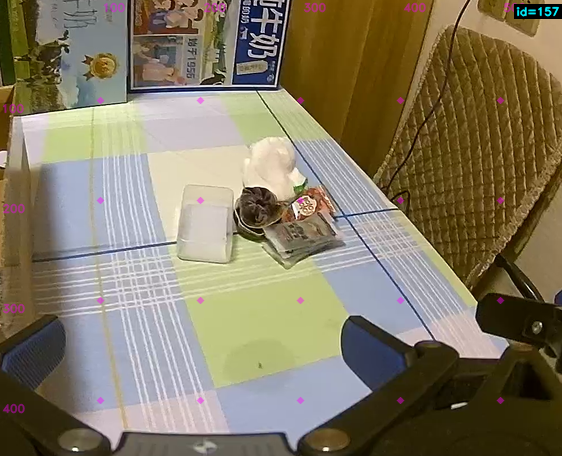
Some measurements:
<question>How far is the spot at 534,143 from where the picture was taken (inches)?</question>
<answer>Approximately 28.6 in.</answer>
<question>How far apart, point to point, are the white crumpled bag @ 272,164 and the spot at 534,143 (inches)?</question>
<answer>Approximately 22.7 in.</answer>
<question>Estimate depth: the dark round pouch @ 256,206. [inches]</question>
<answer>Approximately 18.1 in.</answer>
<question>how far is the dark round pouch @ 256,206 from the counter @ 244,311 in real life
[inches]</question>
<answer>Approximately 4.8 in.</answer>
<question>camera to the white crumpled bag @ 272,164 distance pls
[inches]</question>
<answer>Approximately 20.2 in.</answer>
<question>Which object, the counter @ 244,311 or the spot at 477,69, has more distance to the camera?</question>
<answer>The spot at 477,69.</answer>
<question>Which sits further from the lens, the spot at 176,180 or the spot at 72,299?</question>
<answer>The spot at 176,180.</answer>
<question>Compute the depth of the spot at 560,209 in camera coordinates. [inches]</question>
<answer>Approximately 30.4 in.</answer>
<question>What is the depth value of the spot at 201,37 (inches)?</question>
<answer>Approximately 25.9 in.</answer>
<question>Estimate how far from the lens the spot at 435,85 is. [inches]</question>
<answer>Approximately 36.6 in.</answer>
